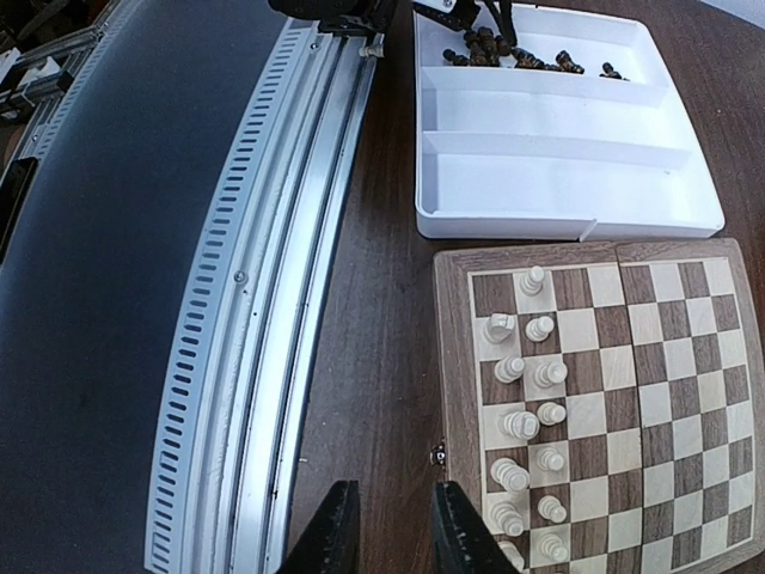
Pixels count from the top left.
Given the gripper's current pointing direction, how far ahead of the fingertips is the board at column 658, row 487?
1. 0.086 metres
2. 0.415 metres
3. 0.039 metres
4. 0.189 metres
1
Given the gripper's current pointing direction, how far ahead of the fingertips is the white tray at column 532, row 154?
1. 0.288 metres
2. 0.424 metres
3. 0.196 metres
1
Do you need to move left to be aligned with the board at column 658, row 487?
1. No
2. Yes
1
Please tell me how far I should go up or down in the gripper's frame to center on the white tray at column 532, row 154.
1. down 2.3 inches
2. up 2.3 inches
2
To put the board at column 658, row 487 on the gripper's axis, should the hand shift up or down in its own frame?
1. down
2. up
1
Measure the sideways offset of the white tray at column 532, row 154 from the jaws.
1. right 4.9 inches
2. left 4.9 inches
1
